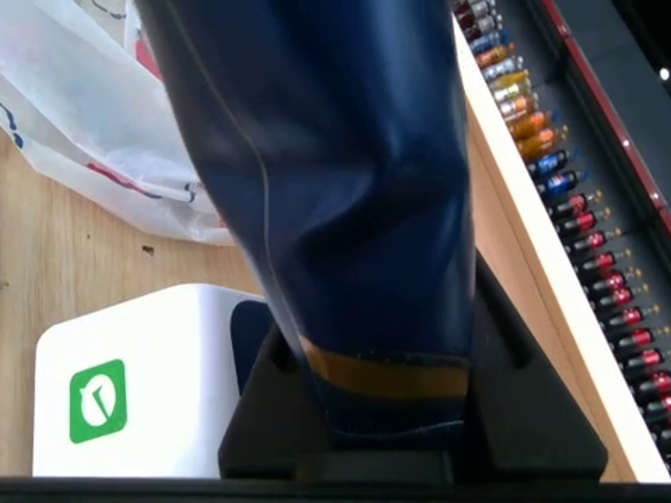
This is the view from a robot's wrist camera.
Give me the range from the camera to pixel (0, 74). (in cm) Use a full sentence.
Pixel (0, 74) sits 14.7 centimeters from the camera.
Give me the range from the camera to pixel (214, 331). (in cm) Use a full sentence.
Pixel (214, 331) sits 12.6 centimeters from the camera.
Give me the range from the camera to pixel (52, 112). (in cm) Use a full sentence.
Pixel (52, 112) sits 15.8 centimeters from the camera.
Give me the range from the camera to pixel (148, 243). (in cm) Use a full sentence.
Pixel (148, 243) sits 20.0 centimeters from the camera.
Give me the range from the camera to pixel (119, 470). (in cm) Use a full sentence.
Pixel (119, 470) sits 11.4 centimeters from the camera.
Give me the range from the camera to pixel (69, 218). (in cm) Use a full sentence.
Pixel (69, 218) sits 17.0 centimeters from the camera.
